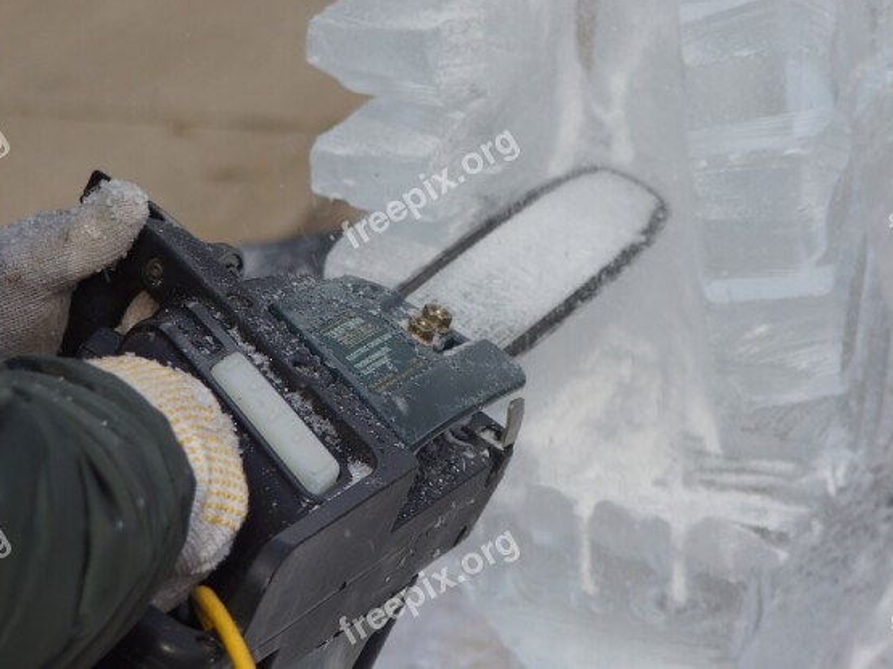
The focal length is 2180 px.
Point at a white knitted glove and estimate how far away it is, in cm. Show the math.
Location: (206, 467)
Opposite edges: (168, 367), (216, 566)
Size in the image = sqrt((216 - 168)**2 + (566 - 367)**2) = 205 px
Physical size ~ 10.7 cm
Distance from the camera = focal length * physical size / size in the image = 2180 * 10.7 / 205 = 113.8 cm
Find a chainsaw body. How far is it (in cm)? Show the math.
Location: (309, 441)
Opposite edges: (97, 176), (386, 629)
Size in the image = sqrt((386 - 97)**2 + (629 - 176)**2) = 537 px
Physical size ~ 29.9 cm
Distance from the camera = focal length * physical size / size in the image = 2180 * 29.9 / 537 = 121.4 cm
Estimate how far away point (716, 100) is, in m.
1.513
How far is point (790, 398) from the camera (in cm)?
158.0
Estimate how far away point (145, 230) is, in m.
1.253
